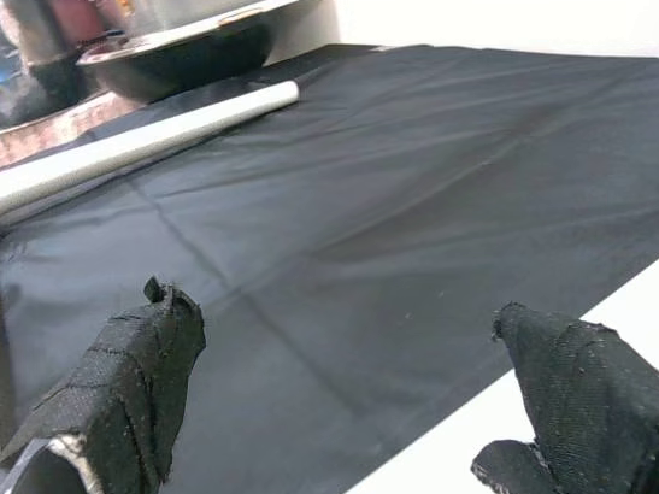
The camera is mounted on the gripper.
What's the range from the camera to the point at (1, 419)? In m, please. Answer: 0.217
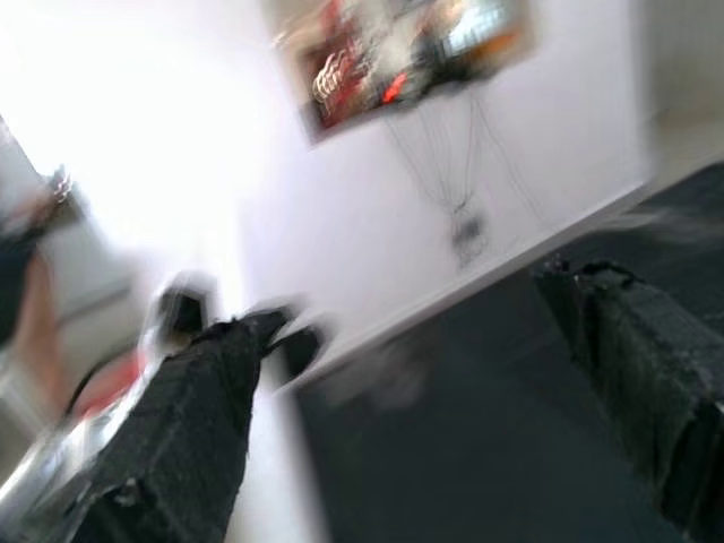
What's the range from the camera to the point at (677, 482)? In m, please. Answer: 0.066
